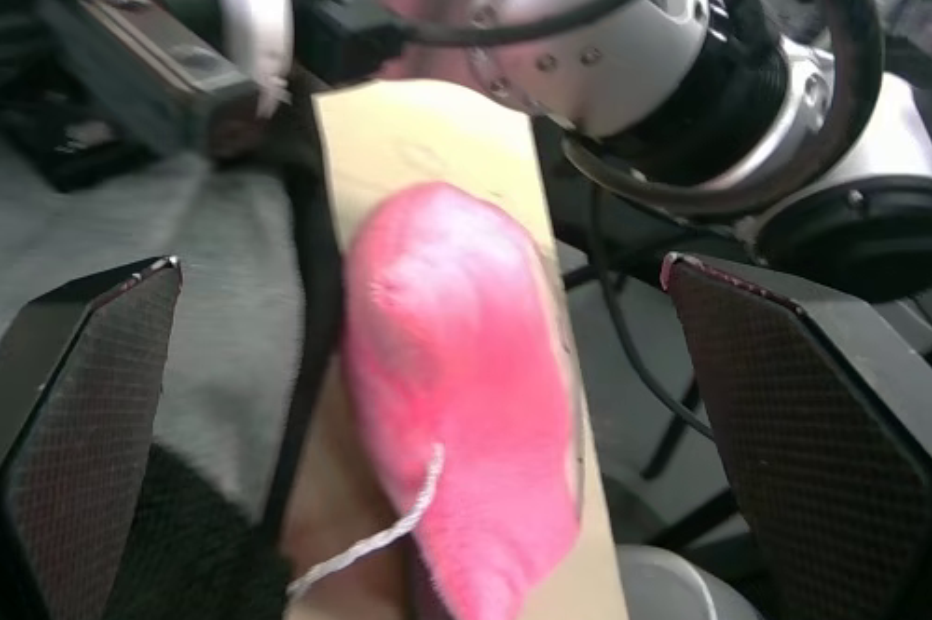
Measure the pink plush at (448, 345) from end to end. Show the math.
Physical span ≈ 12.1 cm
Opposite edges: (411, 189), (514, 618)
Span in pixels = sqrt((514 - 411)^2 + (618 - 189)^2) = 441 px
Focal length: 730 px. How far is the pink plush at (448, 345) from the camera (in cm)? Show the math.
Depth = focal length * physical span / span in pixels = 730 * 12.1 / 441 = 20.0 cm
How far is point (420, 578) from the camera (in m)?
0.18
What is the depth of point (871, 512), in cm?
6.2
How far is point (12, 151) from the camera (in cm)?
16.0
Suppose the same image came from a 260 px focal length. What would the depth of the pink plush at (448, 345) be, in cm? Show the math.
Depth = focal length * physical span / span in pixels = 260 * 12.1 / 441 = 7.1 cm
